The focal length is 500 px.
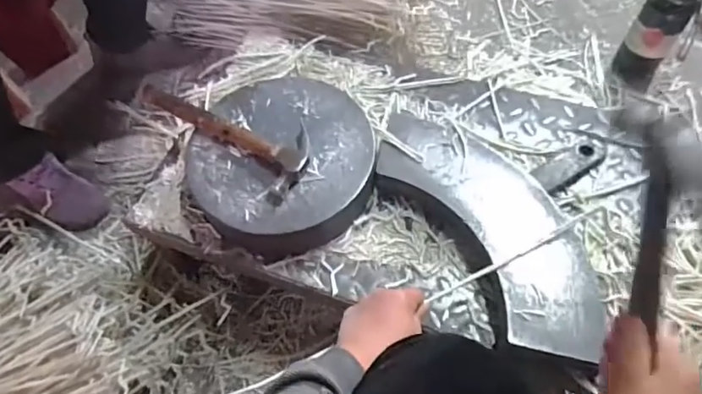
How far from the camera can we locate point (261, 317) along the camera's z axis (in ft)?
2.725

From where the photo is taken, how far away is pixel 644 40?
3.182 ft

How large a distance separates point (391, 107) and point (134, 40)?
636 mm

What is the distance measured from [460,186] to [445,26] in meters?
0.461

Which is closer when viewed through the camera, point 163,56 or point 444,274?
point 444,274

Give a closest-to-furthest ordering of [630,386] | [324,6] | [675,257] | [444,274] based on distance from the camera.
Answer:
[630,386] → [444,274] → [675,257] → [324,6]

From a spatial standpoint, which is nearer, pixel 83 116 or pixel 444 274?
pixel 444 274

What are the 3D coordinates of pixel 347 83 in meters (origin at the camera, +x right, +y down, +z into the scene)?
(-0.006, -0.184, 0.801)

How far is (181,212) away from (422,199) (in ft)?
1.116

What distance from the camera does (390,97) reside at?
787 mm

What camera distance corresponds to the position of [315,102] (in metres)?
0.715

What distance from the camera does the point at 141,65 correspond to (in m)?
1.096

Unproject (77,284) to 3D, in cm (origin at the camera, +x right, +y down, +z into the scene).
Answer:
(-41.5, 13.3, 75.3)

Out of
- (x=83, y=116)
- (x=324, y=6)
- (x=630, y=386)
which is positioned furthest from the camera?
(x=83, y=116)

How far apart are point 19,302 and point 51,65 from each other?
55.6 centimetres

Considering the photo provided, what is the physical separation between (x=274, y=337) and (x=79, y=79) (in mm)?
760

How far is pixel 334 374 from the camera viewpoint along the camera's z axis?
0.429 m

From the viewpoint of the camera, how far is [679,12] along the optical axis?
3.015 feet

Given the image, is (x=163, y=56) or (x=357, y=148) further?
(x=163, y=56)

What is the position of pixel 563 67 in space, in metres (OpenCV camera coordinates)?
(0.455, -0.278, 1.061)

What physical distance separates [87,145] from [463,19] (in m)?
0.882

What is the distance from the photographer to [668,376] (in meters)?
0.359

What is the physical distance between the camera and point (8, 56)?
967 millimetres
